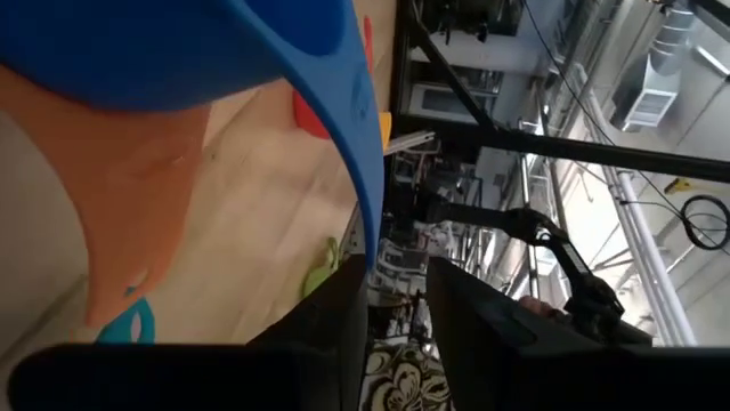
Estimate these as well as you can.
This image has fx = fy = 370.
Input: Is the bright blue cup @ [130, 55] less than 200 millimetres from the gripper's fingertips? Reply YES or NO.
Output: YES.
